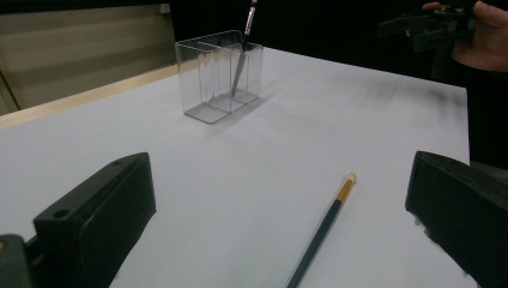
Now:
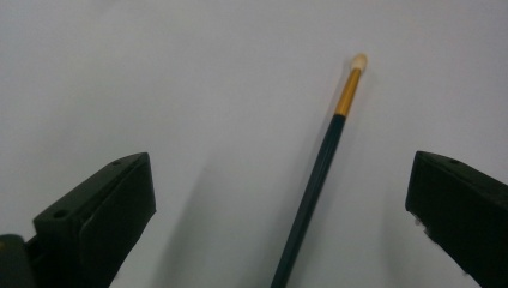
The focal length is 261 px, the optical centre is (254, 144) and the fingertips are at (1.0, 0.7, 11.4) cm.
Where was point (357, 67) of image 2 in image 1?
[350, 179]
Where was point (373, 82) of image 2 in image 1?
[361, 189]
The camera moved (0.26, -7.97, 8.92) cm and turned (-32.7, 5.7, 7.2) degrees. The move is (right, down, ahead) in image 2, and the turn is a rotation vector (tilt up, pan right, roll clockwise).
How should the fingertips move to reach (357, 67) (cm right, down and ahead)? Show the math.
Same point in image 1: (350, 179)
Lens distortion: small
With the camera's turn undone = (350, 179) rotated by (32.7, -5.7, -7.2) degrees = (323, 11)
Shift in y = 11 - 67 = -56 px
Pixels from centre = 11 - 144 = -133 px
Depth = (focal length * move down - pixels from centre * move ahead) / shift = (261 * (-7.97) - (-133) * 8.92) / (-56) = (-2080.17 - (-1186.36)) / (-56) = -893.81 / (-56) = 16.0 cm
Right of the camera = (x - centre x) * depth / focal length = (357 - 254) * 16.0 / 261 = 6.3 cm
Down from the camera = (y - centre y) * depth / focal length = (67 - 144) * 16.0 / 261 = -4.7 cm
Offset = (right, down, depth) - fingertips = (6.3, -4.7, 16.0) - (1.0, 0.7, 11.4) = (5.3, -5.4, 4.6) cm
Between the fingers? no
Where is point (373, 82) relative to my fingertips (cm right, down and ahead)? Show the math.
Same point in image 1: (361, 189)
Lens distortion: small
With the camera's turn undone = (361, 189) rotated by (32.7, -5.7, -7.2) degrees = (334, 22)
Shift in y = 22 - 82 = -60 px
Pixels from centre = 22 - 144 = -122 px
Depth = (focal length * move down - pixels from centre * move ahead) / shift = (261 * (-7.97) - (-122) * 8.92) / (-60) = (-2080.17 - (-1088.24)) / (-60) = -991.93 / (-60) = 16.5 cm
Right of the camera = (x - centre x) * depth / focal length = (373 - 254) * 16.5 / 261 = 7.5 cm
Down from the camera = (y - centre y) * depth / focal length = (82 - 144) * 16.5 / 261 = -3.9 cm
Offset = (right, down, depth) - fingertips = (7.5, -3.9, 16.5) - (1.0, 0.7, 11.4) = (6.5, -4.6, 5.1) cm
Between the fingers? no
